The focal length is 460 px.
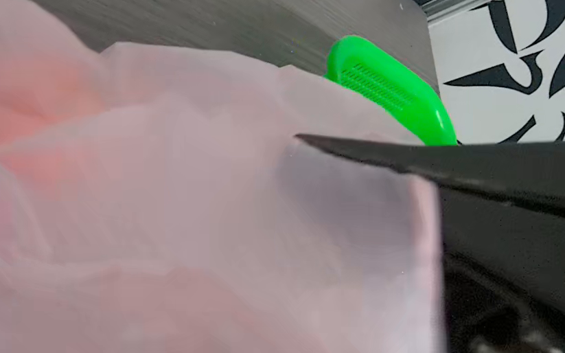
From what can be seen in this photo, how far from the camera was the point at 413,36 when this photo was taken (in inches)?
33.48

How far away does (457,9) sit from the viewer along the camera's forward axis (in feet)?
3.149

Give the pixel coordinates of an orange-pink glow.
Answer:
(22, 140)

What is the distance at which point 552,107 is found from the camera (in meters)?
0.849

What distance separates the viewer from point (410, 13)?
0.861 meters

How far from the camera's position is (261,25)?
1.608ft

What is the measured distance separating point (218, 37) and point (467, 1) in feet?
2.257

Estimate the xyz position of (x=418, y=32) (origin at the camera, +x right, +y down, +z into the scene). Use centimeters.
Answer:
(24.7, -25.4, 88.0)

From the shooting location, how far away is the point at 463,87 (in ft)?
3.100

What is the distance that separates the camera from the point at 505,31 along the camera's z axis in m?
0.910

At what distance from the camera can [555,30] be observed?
0.862 metres

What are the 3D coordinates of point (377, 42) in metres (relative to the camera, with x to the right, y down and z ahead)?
(0.142, -0.195, 0.721)
